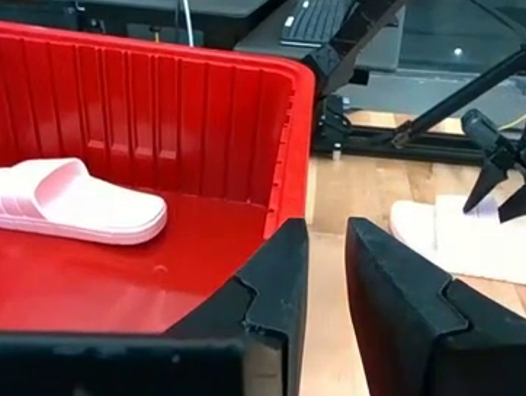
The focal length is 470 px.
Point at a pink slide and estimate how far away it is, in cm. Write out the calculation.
Pixel: (42, 197)
Edge pixels: (57, 234), (68, 160)
Apparent size = sqrt((68 - 57)^2 + (234 - 160)^2) = 75 px
Physical size ≈ 9.2 cm
Depth = focal length * physical size / apparent size = 470 * 9.2 / 75 = 57.7 cm
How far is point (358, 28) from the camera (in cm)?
64.0
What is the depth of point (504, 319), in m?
0.063
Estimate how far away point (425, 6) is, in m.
3.760
